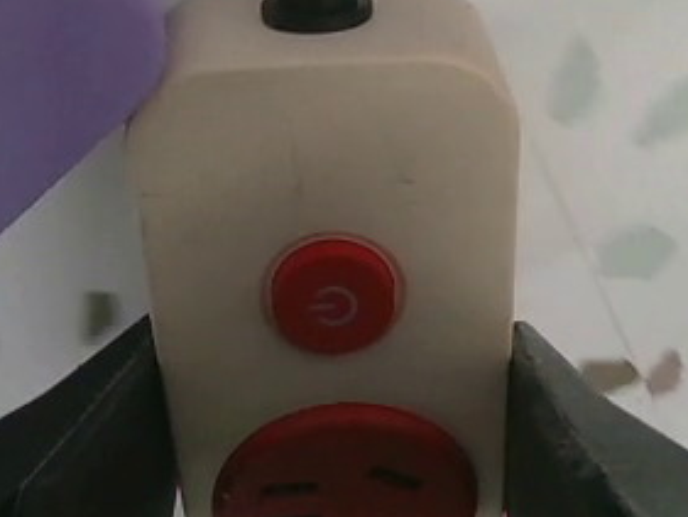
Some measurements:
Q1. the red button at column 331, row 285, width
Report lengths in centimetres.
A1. Around 1.6 centimetres

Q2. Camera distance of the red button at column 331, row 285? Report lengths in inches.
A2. Around 4.6 inches

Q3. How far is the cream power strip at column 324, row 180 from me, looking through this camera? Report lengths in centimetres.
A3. Around 11.2 centimetres

